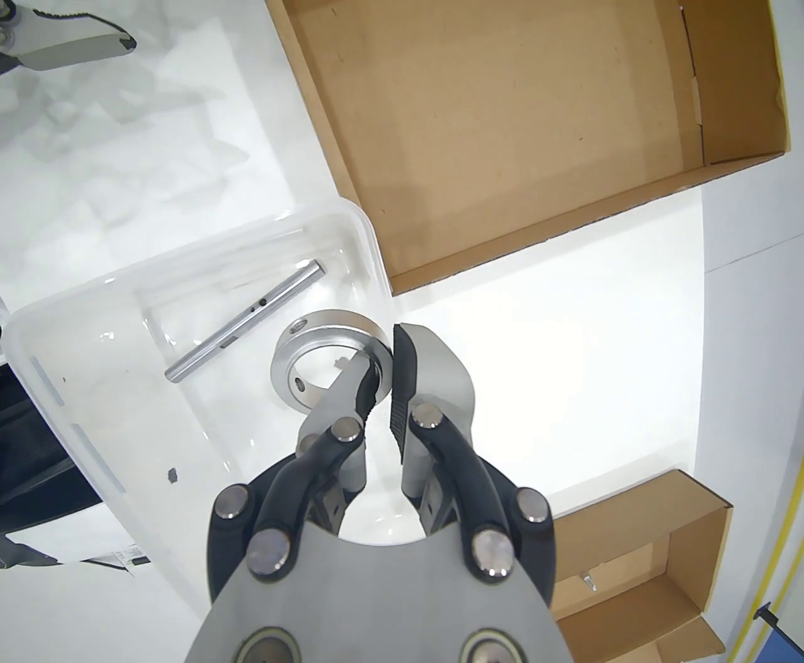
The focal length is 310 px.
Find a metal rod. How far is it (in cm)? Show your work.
Position in the image: (308, 275)
Edge pixels: (167, 379), (321, 265)
Span in pixels = √((321 - 167)² + (379 - 265)²) = 192 px
True span ≈ 15.5 cm
Depth = focal length · true span / span in pixels = 310 · 15.5 / 192 = 25.0 cm
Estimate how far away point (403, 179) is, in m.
0.234
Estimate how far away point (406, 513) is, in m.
0.315
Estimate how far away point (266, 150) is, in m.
0.222
